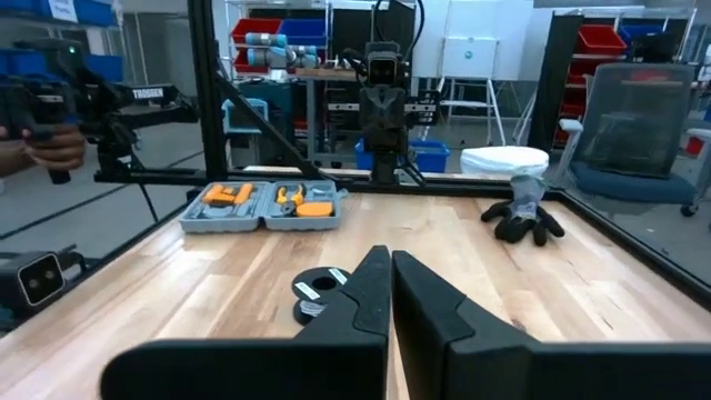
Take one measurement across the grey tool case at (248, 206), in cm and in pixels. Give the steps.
Physical span ≈ 25.2 cm
Edges: (186, 208), (340, 205)
Span in the image = √((340 - 186)² + (208 - 205)²) = 154 px
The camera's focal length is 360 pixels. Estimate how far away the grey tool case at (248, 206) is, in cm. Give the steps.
Depth = focal length × physical span / span in the image = 360 × 25.2 / 154 = 58.9 cm
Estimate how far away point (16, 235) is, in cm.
217.8
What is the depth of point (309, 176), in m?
0.749
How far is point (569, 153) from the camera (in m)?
2.035
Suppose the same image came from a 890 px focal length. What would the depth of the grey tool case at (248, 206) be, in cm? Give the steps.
Depth = focal length × physical span / span in the image = 890 × 25.2 / 154 = 145.6 cm
